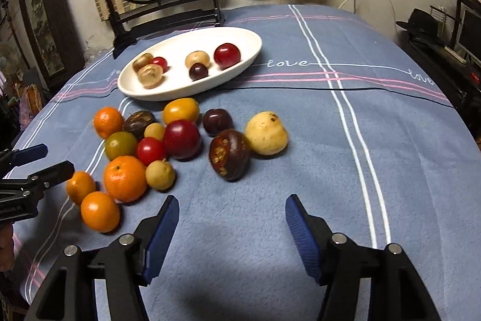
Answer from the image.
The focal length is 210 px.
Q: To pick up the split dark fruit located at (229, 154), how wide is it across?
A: 36mm
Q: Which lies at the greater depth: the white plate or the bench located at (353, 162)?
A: the white plate
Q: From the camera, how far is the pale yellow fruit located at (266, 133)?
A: 168mm
